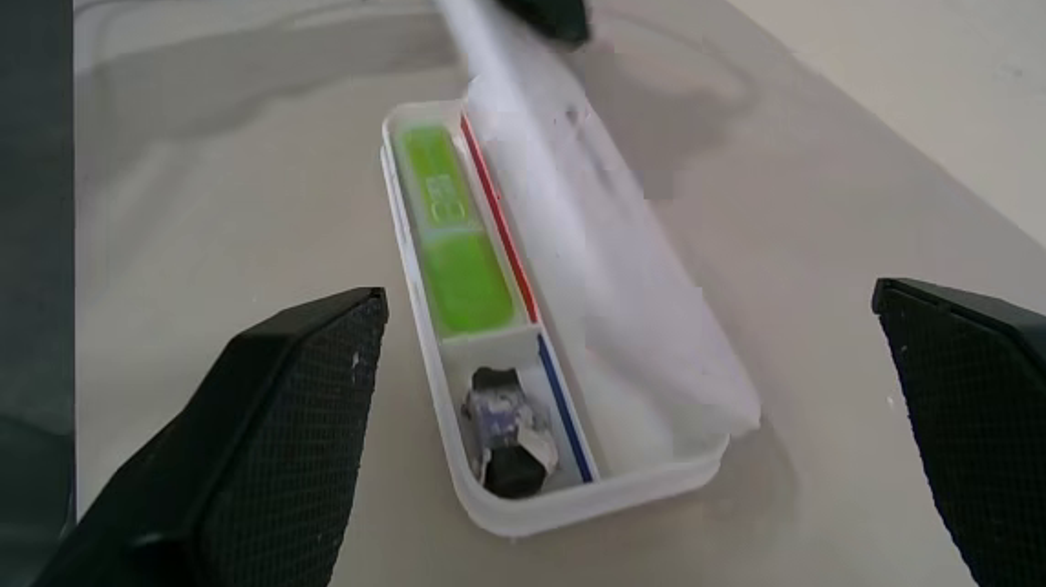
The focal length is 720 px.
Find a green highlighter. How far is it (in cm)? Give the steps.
Location: (469, 295)
Opposite edges: (416, 236), (482, 220)
Size in pixels = sqrt((482 - 416)^2 + (236 - 220)^2) = 68 px
Actual size ≈ 2.6 cm
Distance from the camera = focal length * actual size / size in pixels = 720 * 2.6 / 68 = 27.5 cm
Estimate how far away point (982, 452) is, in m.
0.077
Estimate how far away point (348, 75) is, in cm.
37.3
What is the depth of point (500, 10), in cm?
30.4
